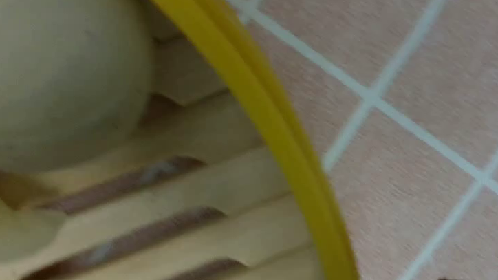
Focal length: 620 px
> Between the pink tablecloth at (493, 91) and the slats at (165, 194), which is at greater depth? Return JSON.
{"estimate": "pink tablecloth"}
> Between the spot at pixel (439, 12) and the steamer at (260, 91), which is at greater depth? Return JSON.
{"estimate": "spot at pixel (439, 12)"}
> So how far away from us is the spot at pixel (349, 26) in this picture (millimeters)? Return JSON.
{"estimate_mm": 161}
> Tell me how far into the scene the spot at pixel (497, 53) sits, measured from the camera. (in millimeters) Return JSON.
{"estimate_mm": 167}
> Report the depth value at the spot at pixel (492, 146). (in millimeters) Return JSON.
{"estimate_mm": 174}
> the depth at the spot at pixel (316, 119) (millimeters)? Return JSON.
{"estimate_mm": 166}
